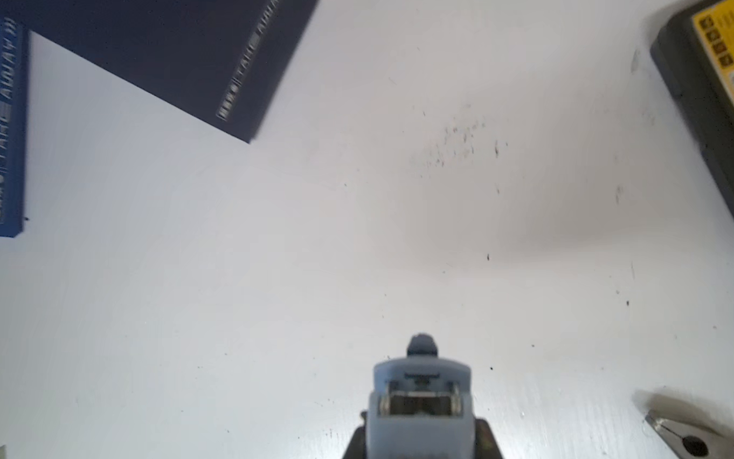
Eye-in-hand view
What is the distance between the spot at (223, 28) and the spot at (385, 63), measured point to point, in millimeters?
104mm
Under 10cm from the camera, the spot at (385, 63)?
No
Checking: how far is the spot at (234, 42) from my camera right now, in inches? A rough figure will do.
10in
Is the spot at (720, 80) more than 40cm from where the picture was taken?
No
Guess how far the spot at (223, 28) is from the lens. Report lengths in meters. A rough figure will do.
0.24m
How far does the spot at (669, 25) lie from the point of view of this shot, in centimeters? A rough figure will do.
18cm
